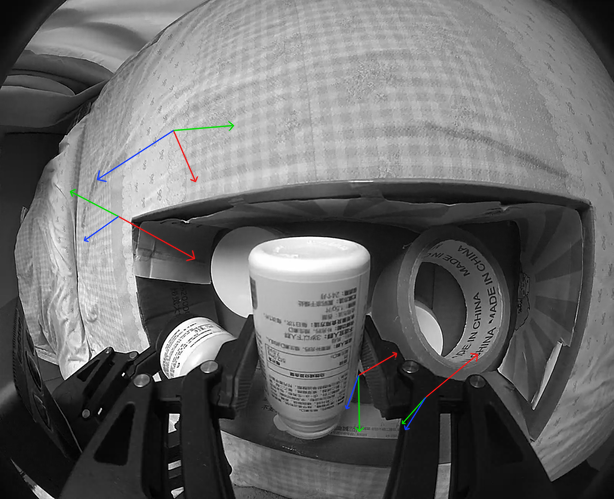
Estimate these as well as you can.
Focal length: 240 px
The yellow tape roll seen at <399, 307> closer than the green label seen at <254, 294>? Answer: No
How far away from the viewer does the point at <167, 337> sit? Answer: 4.8 inches
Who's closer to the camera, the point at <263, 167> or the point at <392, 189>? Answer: The point at <392, 189>
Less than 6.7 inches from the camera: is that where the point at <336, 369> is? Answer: Yes
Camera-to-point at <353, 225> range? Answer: 7.4 inches
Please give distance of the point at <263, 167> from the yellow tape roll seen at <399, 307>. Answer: 6.8 inches
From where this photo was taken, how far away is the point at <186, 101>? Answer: 9.4 inches
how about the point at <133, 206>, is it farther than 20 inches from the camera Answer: No
